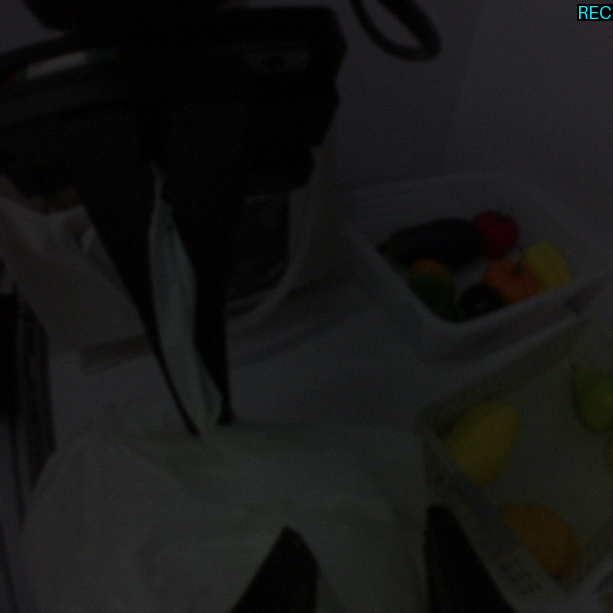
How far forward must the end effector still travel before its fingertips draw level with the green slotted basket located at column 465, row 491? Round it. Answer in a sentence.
Measured along the approach axis, the fingertips are short of the green slotted basket located at column 465, row 491 by 16 centimeters.

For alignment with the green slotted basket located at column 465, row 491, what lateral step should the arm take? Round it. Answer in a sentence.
The arm's lateral step to align the jaws with the green slotted basket located at column 465, row 491 is 8 centimeters right.

